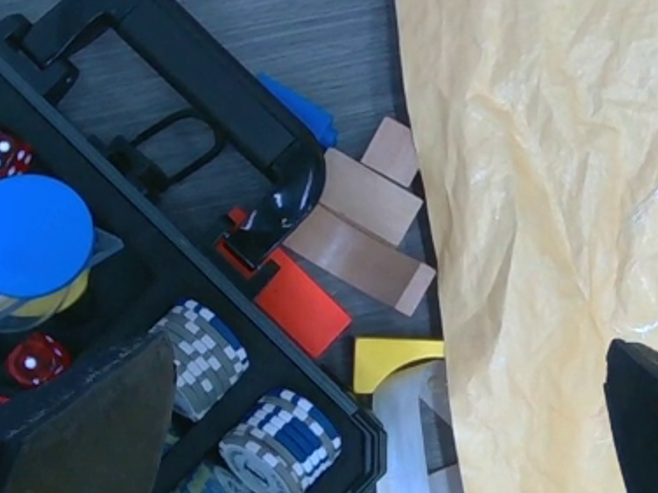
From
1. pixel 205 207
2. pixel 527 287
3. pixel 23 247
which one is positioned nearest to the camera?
pixel 23 247

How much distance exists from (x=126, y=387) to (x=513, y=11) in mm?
277

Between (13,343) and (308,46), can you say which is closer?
(13,343)

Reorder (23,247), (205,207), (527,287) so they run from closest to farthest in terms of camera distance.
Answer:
(23,247), (527,287), (205,207)

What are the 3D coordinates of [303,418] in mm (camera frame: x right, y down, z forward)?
(-9, 68, 301)

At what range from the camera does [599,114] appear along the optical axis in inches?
13.20

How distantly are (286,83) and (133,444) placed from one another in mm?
270

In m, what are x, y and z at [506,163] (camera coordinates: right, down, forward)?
(0.080, -0.037, 0.334)

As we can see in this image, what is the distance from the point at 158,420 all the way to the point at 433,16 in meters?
0.26

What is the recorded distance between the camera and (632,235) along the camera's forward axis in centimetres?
33.8

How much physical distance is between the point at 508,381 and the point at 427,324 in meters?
0.05

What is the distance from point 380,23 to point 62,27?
0.484 feet

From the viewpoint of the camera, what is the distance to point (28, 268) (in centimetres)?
30.6

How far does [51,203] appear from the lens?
0.31 metres

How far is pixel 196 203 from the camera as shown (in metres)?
0.37

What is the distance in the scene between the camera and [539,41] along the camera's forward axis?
0.34 m

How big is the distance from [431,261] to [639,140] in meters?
0.11

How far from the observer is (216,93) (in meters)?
0.33

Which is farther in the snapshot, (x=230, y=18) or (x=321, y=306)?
(x=230, y=18)

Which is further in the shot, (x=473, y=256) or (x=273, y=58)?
(x=273, y=58)

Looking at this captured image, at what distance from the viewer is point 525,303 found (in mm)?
330

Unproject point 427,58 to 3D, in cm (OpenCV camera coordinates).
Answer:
(4.6, -8.7, 34.6)

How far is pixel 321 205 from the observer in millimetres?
349
